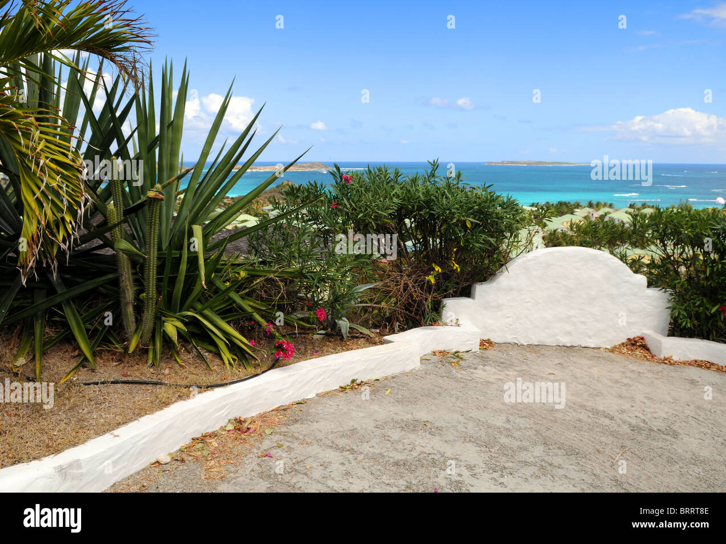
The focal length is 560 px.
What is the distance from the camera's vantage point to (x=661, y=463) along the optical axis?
410cm

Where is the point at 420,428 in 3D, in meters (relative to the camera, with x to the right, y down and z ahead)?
(0.46, 1.24, 4.40)

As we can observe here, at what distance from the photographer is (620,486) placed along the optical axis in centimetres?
371

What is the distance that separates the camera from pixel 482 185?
6.81 meters

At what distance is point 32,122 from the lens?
11.3 ft

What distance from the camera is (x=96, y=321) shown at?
15.9ft

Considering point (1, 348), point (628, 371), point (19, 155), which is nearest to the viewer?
point (19, 155)

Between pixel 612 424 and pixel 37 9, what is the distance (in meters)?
5.36

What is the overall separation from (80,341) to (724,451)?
5.24 m

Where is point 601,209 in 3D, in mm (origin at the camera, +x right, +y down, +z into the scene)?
(11390, -3007, 26482)

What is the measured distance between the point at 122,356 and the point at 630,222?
6601mm

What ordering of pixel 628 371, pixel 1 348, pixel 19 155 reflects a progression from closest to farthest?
pixel 19 155 → pixel 1 348 → pixel 628 371

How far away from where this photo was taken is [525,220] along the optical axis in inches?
264

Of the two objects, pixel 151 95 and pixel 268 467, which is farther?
pixel 151 95

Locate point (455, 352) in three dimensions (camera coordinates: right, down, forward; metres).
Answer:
(1.08, 0.94, 6.49)

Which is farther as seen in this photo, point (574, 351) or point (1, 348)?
point (574, 351)

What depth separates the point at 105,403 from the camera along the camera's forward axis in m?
4.03

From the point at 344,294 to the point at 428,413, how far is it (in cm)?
169

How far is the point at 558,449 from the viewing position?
13.8 feet

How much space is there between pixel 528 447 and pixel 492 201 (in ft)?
10.2

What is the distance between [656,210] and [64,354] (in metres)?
6.75

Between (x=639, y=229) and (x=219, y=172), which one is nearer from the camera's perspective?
(x=219, y=172)

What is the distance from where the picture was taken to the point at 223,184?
5.31 meters
